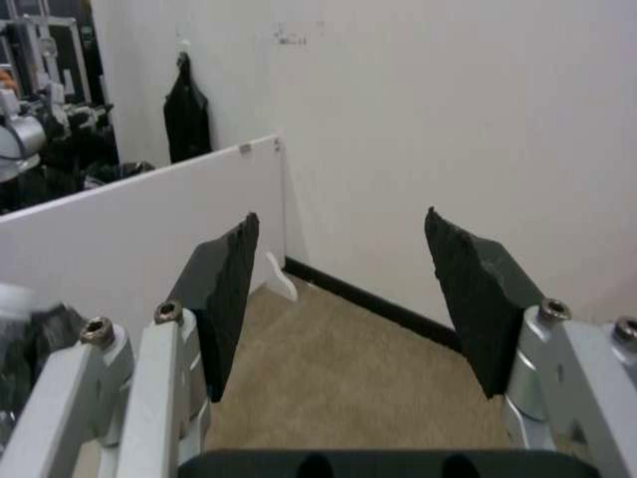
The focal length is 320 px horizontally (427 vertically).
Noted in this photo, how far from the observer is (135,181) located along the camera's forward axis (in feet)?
2.508

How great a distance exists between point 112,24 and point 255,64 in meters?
0.975

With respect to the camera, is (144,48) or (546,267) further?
(144,48)

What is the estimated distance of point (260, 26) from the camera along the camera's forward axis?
112.2 cm

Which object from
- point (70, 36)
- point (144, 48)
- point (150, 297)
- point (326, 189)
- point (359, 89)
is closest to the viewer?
point (150, 297)

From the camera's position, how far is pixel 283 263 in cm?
130.7

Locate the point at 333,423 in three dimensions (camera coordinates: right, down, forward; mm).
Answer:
(30, 348, 813)

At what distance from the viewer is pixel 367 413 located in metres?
0.836

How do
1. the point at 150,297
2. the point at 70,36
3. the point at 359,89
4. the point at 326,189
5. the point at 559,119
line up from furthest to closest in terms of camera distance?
the point at 70,36 → the point at 326,189 → the point at 359,89 → the point at 150,297 → the point at 559,119

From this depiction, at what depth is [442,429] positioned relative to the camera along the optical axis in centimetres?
80.9

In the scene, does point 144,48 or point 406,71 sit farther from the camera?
point 144,48

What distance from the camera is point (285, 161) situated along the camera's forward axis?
1206 millimetres

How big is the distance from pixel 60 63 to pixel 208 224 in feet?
6.068

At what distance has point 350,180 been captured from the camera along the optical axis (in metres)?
1.073

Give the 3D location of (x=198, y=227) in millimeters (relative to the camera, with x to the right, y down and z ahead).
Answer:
(-358, -27, 934)

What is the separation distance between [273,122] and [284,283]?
1.471 feet

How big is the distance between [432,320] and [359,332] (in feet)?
0.771

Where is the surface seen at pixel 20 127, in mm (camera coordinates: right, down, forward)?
(-771, -216, 818)

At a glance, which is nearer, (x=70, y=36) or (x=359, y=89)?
(x=359, y=89)

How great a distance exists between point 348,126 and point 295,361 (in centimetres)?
57.1

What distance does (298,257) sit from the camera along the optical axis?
129.1 cm

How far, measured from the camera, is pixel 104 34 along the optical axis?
1.679 m

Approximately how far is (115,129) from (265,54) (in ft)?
4.052
